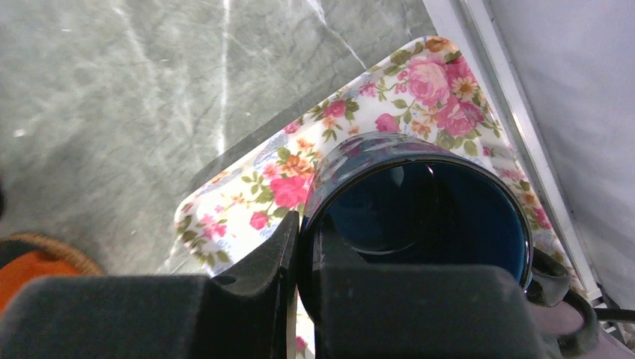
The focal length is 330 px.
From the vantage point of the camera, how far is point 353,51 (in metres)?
0.20

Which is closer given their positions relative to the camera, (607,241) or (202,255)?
(202,255)

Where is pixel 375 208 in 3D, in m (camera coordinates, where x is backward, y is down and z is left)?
(-0.196, 0.018, -0.031)

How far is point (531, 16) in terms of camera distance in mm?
202

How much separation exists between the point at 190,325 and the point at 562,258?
27.7cm

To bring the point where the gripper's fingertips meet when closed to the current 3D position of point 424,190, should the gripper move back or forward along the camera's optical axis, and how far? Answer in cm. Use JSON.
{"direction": "forward", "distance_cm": 4.0}

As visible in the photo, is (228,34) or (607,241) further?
(607,241)

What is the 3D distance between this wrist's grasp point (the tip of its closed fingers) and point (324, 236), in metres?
0.04

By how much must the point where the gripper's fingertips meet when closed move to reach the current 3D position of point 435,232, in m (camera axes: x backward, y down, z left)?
(-0.030, 0.011, -0.068)

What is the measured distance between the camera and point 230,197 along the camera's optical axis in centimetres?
22.4

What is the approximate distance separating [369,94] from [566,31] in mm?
117

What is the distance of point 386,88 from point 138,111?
0.16m

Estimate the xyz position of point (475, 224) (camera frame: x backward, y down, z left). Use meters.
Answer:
(-0.154, 0.022, -0.072)

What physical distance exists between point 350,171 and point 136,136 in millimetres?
163

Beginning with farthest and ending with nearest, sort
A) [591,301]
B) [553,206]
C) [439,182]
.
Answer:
[591,301]
[553,206]
[439,182]

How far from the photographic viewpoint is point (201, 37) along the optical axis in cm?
19.9

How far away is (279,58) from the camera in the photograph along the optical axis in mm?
204

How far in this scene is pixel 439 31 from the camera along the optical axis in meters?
0.21

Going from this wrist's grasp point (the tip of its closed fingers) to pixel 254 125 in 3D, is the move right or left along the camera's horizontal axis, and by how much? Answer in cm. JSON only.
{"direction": "left", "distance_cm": 3.9}

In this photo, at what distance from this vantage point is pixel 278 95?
8.27 inches

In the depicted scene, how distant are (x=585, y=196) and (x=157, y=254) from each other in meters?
0.33

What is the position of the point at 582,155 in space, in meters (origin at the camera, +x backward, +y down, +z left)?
(-0.232, -0.016, -0.187)

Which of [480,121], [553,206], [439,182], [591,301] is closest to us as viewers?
[439,182]

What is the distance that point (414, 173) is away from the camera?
0.19m

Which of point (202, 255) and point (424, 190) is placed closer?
point (424, 190)

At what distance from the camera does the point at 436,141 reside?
0.717 ft

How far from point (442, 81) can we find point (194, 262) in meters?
0.22
